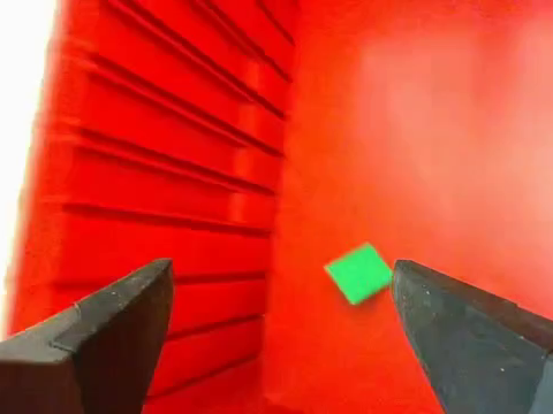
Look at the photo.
To grasp the small green block, the gripper must open about 3.5 cm.
